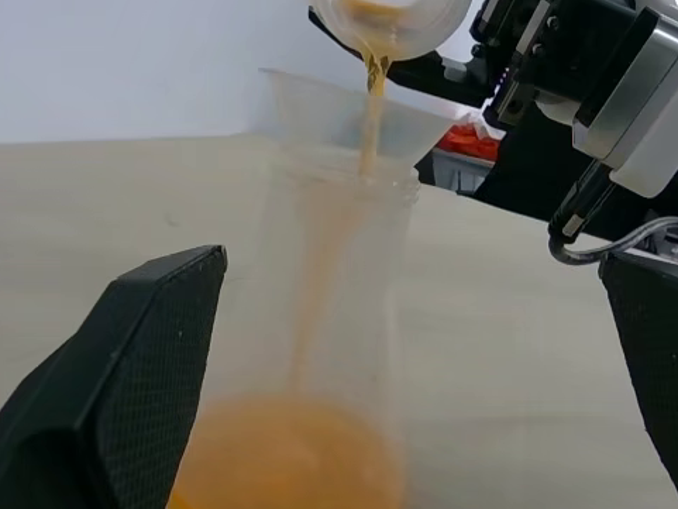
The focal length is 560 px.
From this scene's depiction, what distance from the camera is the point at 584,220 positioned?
0.194 metres

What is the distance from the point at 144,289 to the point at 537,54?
0.458 feet

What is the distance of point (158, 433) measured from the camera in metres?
0.073

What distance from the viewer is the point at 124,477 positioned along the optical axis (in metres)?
0.065

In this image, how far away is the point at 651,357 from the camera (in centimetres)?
8.1

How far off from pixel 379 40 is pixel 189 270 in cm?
12.0

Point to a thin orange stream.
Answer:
[371, 126]

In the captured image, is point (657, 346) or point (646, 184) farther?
point (646, 184)

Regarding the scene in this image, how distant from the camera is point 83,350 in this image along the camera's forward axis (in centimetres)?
6.5

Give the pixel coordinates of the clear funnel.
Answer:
[343, 126]

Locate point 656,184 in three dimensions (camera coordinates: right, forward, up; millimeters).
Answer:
(97, 163, 22)

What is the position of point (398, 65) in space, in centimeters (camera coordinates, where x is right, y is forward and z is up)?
(2.2, 20.1, 7.0)

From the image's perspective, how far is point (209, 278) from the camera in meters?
0.094

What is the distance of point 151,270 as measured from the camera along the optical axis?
85 millimetres

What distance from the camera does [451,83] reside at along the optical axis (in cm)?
20.6

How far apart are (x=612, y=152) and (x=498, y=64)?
0.164 ft

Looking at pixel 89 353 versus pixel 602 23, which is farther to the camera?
pixel 602 23

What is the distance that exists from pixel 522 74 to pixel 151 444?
0.151 metres
